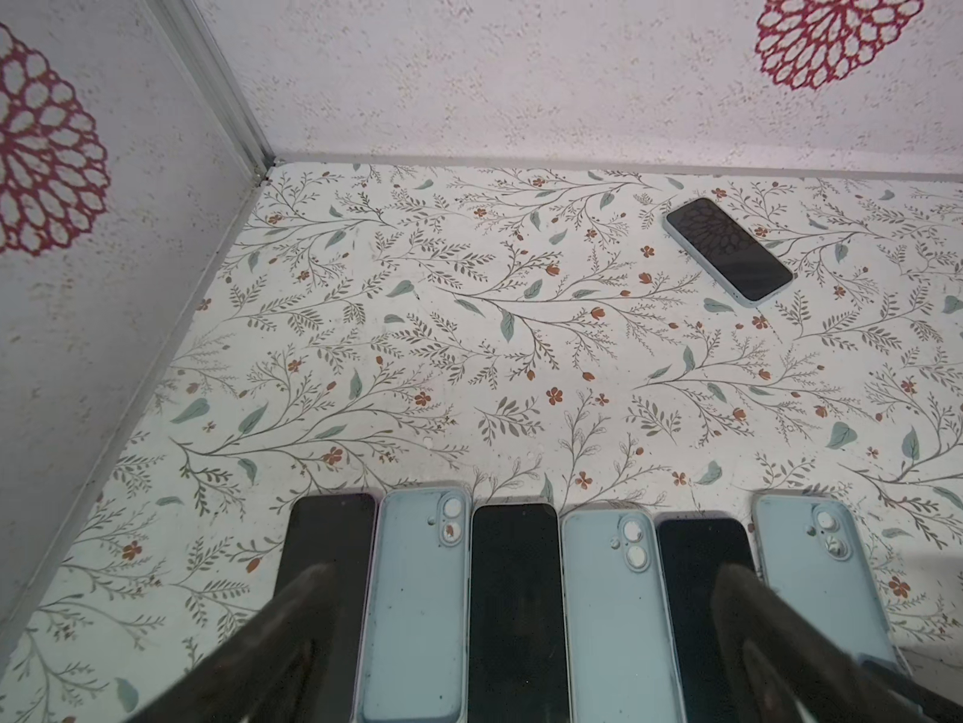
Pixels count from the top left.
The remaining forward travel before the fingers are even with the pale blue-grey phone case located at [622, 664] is 0.103 m.
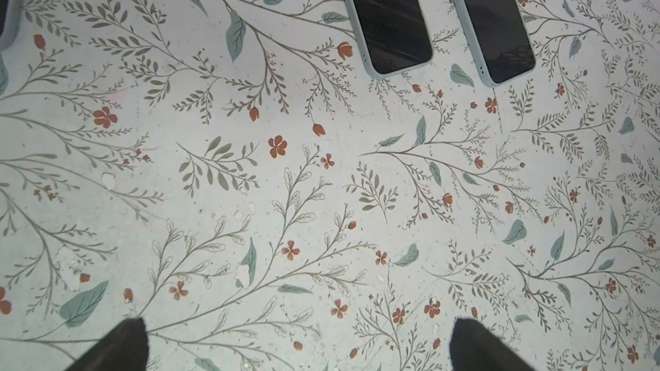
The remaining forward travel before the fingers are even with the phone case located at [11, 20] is 0.175 m.
